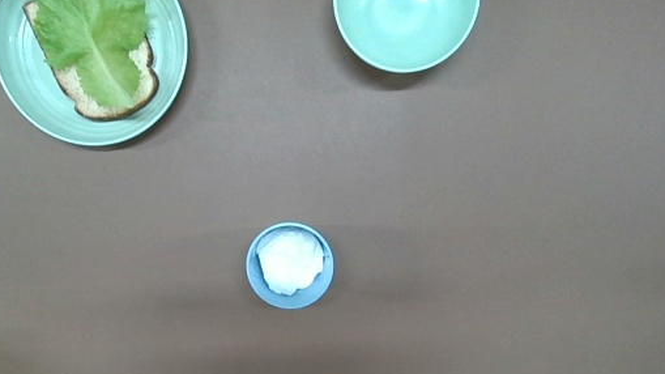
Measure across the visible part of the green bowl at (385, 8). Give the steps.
True span ≈ 13.4 cm
Opposite edges: (333, 8), (478, 8)
Apparent span = 478 - 333 = 145 px
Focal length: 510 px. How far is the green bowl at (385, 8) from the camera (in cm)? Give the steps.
Depth = focal length × true span / apparent span = 510 × 13.4 / 145 = 47.1 cm
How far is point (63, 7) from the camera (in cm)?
49.1
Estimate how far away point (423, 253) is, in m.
0.558
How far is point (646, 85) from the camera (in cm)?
52.5
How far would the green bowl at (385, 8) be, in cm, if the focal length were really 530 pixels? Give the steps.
Depth = focal length × true span / apparent span = 530 × 13.4 / 145 = 49.0 cm
